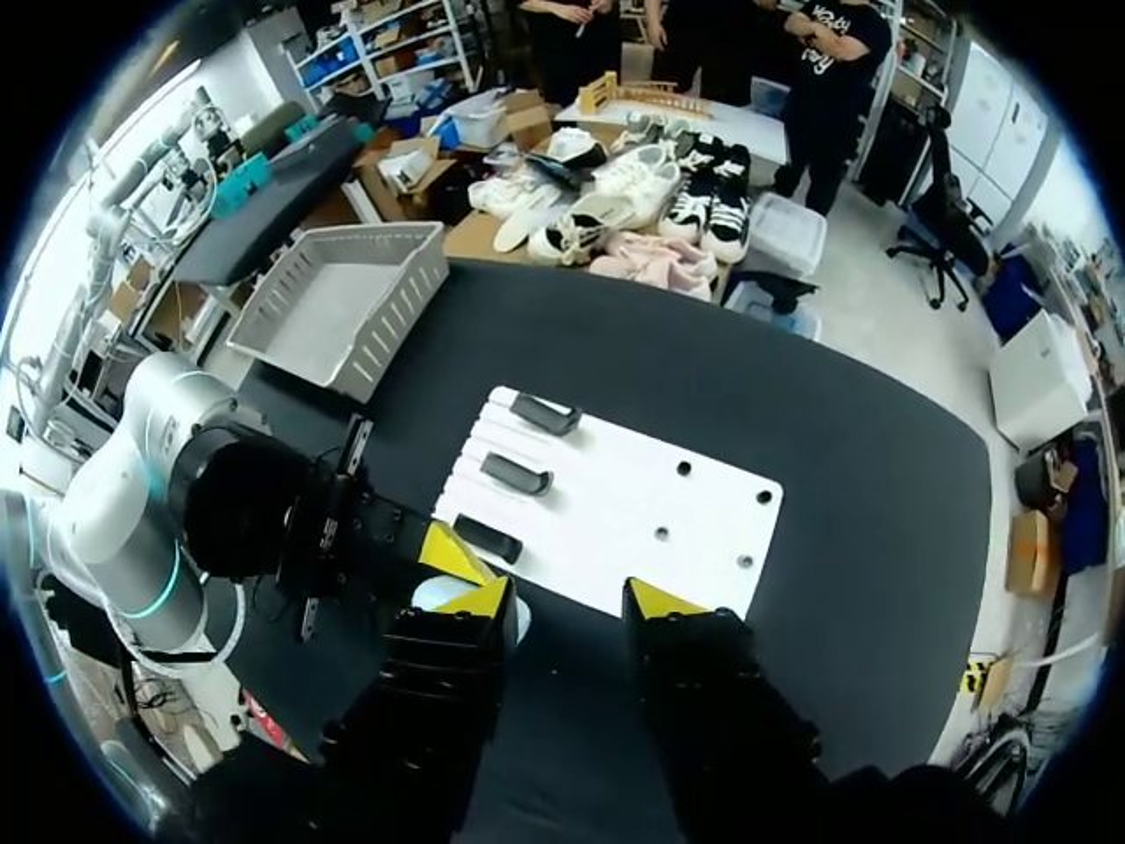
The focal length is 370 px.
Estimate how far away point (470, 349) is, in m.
0.401
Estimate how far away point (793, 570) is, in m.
0.283
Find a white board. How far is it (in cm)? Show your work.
Location: (619, 517)
Opposite edges: (576, 600), (636, 433)
Apparent span = sqrt((636 - 576)^2 + (600 - 433)^2) = 177 px
Actual span ≈ 15.8 cm
Distance from the camera = focal length * actual span / apparent span = 370 * 15.8 / 177 = 33.0 cm
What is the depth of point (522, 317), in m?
0.408
